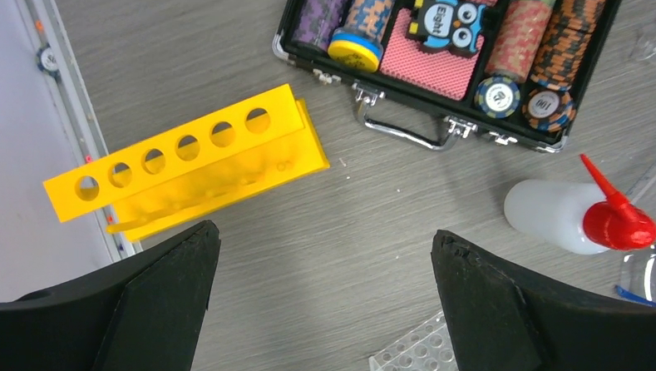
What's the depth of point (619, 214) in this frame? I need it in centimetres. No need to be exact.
~24cm

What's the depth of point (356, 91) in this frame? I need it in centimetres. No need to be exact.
~38cm

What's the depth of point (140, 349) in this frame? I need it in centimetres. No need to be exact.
~9cm

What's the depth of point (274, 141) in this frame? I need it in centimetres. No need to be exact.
~37cm

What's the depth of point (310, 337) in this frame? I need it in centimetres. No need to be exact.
~40cm

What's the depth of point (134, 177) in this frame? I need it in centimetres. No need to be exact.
~30cm

